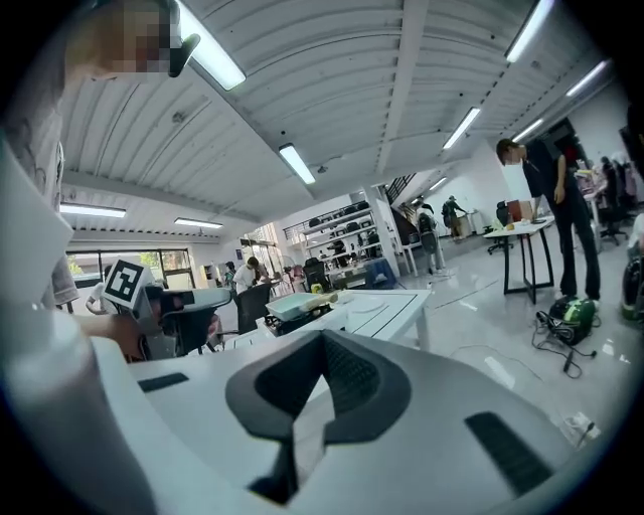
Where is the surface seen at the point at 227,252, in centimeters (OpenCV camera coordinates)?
(-325.8, -11.5, 477.6)

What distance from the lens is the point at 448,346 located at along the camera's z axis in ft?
3.242

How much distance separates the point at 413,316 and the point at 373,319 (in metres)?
0.137

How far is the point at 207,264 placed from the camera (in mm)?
4164

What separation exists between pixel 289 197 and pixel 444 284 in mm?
3935

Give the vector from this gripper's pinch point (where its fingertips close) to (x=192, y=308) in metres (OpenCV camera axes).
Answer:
(-0.180, 0.022, 0.067)

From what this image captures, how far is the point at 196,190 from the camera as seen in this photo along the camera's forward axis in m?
2.189

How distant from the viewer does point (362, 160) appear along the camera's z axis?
9.901ft

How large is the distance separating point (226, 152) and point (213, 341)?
240.2 centimetres

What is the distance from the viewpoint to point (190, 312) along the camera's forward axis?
172 mm

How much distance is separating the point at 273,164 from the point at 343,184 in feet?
7.021

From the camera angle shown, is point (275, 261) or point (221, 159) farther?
point (275, 261)

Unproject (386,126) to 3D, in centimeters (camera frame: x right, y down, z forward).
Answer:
(109.4, -219.4, 197.5)

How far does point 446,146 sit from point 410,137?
0.774 meters

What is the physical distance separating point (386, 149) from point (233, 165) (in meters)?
2.856

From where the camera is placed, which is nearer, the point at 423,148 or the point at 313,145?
the point at 313,145

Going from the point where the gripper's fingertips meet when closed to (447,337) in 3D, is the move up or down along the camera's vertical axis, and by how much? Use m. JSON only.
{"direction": "down", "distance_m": 0.720}

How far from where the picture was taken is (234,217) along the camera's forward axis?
359.8 cm

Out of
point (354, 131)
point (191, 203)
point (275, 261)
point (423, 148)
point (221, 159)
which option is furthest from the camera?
point (275, 261)

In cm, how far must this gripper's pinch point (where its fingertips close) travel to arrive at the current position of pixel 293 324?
39.2

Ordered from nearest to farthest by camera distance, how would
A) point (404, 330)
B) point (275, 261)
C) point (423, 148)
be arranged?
point (404, 330), point (423, 148), point (275, 261)

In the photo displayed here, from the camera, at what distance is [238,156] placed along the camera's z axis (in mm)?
1890

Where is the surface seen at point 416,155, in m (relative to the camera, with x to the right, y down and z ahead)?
(2.350, -2.523, 3.019)

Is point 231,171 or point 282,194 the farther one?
point 282,194

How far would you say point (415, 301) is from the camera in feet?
1.706

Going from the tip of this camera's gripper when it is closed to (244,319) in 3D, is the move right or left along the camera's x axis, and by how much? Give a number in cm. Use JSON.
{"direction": "left", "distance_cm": 68.5}

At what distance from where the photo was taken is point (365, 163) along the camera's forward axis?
317.2cm
